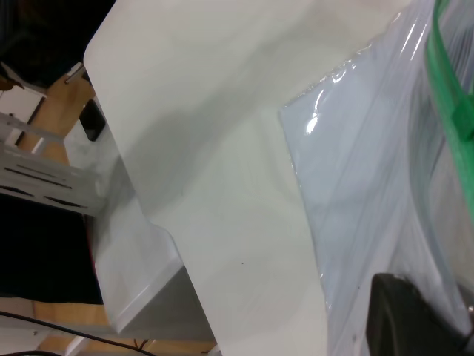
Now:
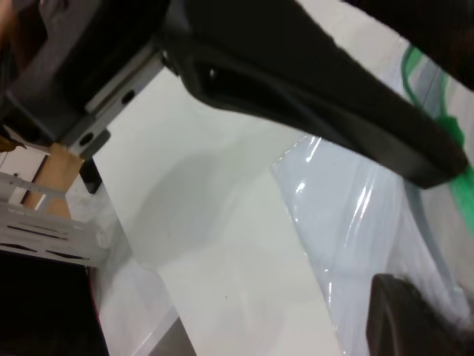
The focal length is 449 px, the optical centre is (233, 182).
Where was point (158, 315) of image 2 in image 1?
[156, 269]
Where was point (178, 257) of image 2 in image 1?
[189, 216]
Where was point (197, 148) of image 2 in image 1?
[216, 101]
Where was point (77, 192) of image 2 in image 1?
[76, 138]
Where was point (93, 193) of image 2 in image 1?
[93, 141]
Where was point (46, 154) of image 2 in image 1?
[43, 96]
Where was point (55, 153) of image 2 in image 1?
[52, 96]
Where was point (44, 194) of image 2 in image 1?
[42, 138]
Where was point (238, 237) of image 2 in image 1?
[257, 200]
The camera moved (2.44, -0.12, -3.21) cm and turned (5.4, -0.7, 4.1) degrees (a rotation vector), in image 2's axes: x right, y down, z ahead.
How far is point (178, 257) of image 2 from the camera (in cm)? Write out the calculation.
Same point in image 1: (189, 216)
Lens distortion: small
Corrected for the turn = (189, 216) rotated by (-5.4, 0.7, -4.1) degrees = (198, 262)
Shift in x = 198 - 178 = 20 px
Pixels from centre = 198 - 233 = -35 px
Depth = (focal length * move right - pixels from centre * move ahead) / shift = (449 * 2.44 - (-35) * (-3.21)) / 20 = (1095.56 - 112.35) / 20 = 983.21 / 20 = 49.2 cm
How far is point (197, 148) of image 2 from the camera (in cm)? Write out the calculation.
Same point in image 1: (216, 101)
Lens distortion: small
Corrected for the turn = (216, 101) rotated by (-5.4, 0.7, -4.1) degrees = (217, 145)
Shift in x = 217 - 197 = 20 px
Pixels from centre = 217 - 233 = -16 px
Depth = (focal length * move right - pixels from centre * move ahead) / shift = (449 * 2.44 - (-16) * (-3.21)) / 20 = (1095.56 - 51.36) / 20 = 1044.2 / 20 = 52.2 cm
